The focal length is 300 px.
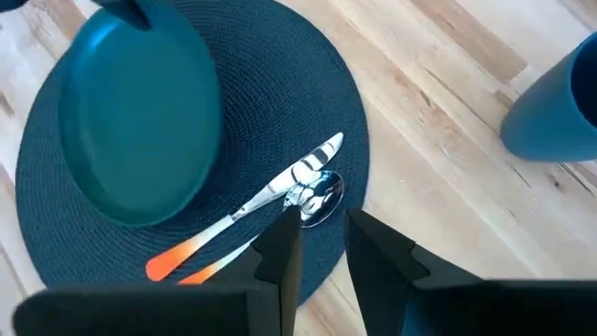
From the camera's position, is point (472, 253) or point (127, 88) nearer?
point (472, 253)

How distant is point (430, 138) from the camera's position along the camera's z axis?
0.28m

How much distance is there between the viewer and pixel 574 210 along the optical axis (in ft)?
0.84

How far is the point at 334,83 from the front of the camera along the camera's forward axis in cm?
30.2

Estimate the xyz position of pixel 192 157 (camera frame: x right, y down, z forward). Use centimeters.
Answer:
(-9.6, -1.1, 28.0)

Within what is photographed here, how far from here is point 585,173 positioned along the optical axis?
0.26m

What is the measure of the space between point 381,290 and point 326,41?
28.8cm

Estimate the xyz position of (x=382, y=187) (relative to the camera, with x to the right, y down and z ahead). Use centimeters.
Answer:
(8.1, 1.7, 28.1)

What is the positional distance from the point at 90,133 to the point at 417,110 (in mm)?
333

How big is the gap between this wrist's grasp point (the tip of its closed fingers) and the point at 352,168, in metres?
0.18

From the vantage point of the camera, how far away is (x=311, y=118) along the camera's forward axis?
30.0cm

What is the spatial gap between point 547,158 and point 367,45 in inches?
7.28

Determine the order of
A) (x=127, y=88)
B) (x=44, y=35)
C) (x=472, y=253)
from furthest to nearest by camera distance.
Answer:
(x=44, y=35), (x=127, y=88), (x=472, y=253)

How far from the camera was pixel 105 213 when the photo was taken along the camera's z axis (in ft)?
0.97

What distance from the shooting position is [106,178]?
0.31 m

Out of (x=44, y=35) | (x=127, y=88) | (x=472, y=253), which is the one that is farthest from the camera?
(x=44, y=35)

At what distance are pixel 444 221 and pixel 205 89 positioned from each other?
0.24 m

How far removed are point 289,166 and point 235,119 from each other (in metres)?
0.07

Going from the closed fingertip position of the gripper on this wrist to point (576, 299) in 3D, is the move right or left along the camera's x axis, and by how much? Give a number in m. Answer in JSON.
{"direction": "right", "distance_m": 0.021}

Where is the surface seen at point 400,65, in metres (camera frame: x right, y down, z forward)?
(0.104, -0.102, 0.298)

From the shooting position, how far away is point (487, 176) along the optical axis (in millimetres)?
270

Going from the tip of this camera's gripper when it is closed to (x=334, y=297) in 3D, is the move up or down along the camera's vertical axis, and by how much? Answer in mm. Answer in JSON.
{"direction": "down", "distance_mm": 96}

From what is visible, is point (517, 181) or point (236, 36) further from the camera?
point (236, 36)

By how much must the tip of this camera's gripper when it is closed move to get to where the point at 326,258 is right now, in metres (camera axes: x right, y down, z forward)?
(0.018, 0.063, 0.167)

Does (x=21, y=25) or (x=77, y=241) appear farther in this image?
(x=21, y=25)

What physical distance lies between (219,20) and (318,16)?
0.358 feet

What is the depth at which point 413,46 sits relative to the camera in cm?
30.0
